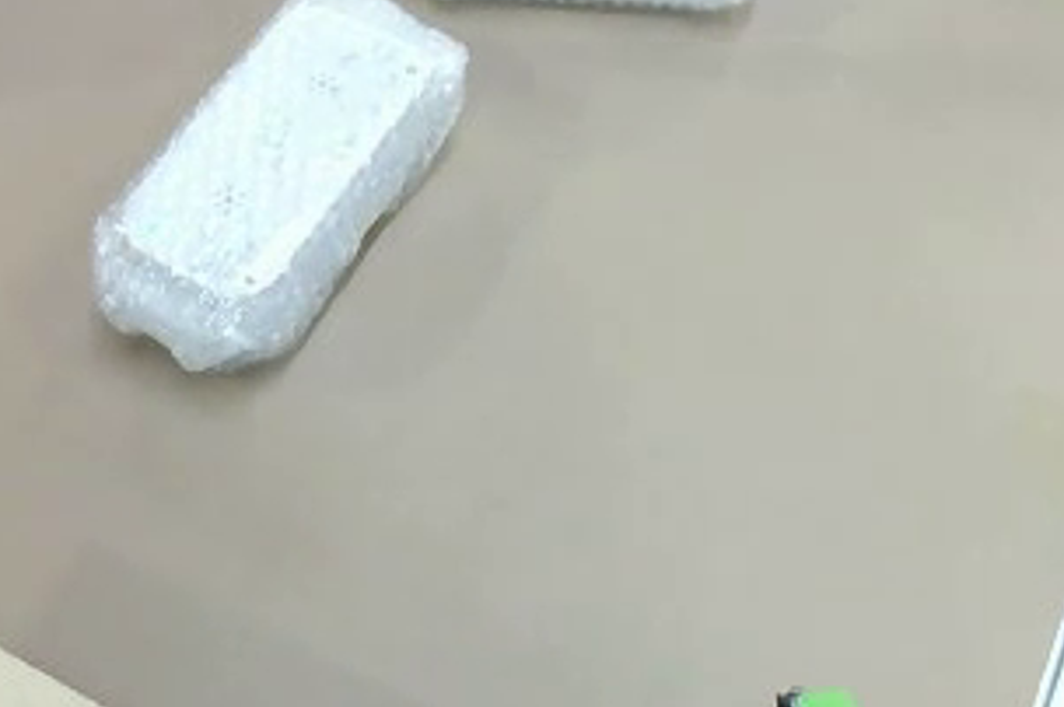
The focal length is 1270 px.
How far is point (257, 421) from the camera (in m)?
0.496
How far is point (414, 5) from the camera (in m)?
0.573
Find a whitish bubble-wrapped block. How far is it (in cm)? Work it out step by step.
Position in the image: (222, 253)
Edges: (193, 115), (362, 241)
Size in the image = √((362 - 193)² + (241 - 115)²) = 211 px
Real size ≈ 8.3 cm
Depth = focal length · real size / size in the image = 1270 · 8.3 / 211 = 50.0 cm
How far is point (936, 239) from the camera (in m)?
0.515
